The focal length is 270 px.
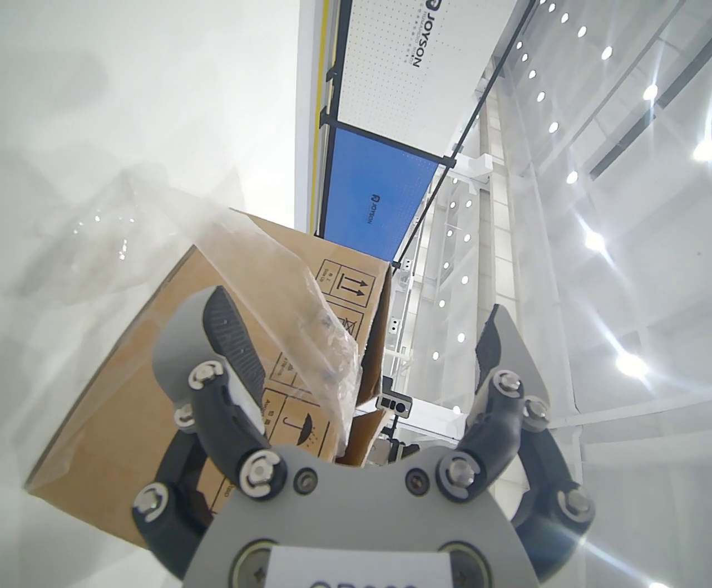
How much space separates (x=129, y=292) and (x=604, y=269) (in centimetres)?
614.1

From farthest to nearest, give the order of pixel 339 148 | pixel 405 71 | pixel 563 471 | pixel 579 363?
pixel 579 363 > pixel 339 148 > pixel 405 71 > pixel 563 471

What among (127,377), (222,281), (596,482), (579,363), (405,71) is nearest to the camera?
(127,377)

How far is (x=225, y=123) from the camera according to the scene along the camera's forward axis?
20.2cm

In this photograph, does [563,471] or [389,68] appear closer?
[563,471]

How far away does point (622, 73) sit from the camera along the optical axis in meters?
3.922

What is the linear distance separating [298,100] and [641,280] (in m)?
5.307

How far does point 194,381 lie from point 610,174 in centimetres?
662.0

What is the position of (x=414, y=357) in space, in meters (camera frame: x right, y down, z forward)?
(1.361, 1.669, 7.034)

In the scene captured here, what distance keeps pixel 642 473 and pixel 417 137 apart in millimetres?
5231

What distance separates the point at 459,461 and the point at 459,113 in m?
2.377

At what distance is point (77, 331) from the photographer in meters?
0.139

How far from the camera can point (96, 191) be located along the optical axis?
4.99 inches

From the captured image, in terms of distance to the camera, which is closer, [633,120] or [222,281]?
[222,281]

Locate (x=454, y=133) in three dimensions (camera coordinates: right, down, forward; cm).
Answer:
(70.1, -124.0, 201.2)

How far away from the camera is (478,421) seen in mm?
76

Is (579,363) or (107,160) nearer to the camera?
(107,160)

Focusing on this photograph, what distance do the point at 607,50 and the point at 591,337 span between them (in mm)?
5235

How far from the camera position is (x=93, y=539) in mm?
194

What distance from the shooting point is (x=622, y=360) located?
3.966 metres

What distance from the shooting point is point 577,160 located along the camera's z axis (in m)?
5.027

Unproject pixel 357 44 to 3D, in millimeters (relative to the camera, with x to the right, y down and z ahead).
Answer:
(-42, -1681, 1706)

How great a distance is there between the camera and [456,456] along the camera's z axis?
2.41 inches
